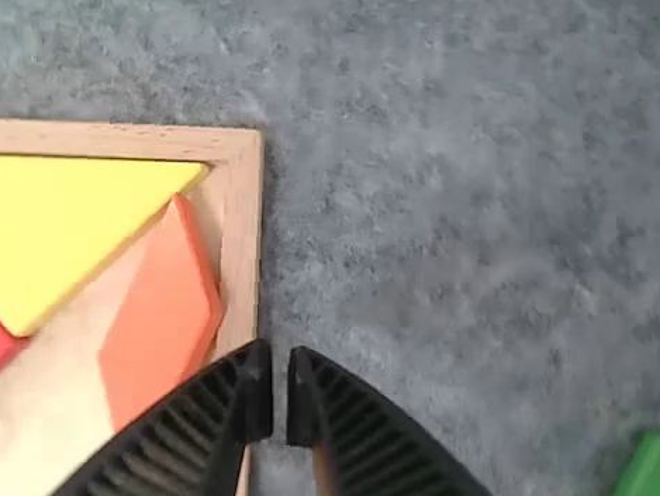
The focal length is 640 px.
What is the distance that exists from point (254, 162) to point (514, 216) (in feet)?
0.246

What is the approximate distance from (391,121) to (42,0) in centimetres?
10.9

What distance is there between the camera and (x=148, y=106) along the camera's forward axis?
0.609 feet

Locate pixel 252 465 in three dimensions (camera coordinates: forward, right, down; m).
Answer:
(0.181, -0.022, 0.062)

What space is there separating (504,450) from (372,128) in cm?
9.7

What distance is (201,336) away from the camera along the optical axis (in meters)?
0.172

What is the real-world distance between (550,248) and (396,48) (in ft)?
0.235

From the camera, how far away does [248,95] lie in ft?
0.609

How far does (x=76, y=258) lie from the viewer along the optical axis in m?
0.177

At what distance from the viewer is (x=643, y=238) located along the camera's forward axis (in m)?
0.181

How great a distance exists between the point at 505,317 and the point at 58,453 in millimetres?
132

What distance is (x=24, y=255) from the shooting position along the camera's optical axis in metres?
0.176

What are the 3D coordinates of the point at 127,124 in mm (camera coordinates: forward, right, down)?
(181, -58, -35)

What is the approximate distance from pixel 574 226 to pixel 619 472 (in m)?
0.069

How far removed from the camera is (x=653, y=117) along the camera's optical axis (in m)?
0.183

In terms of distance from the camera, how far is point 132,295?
0.594ft

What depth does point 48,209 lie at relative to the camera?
6.96 inches

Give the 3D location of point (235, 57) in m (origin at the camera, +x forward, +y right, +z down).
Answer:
(0.186, -0.027, -0.055)
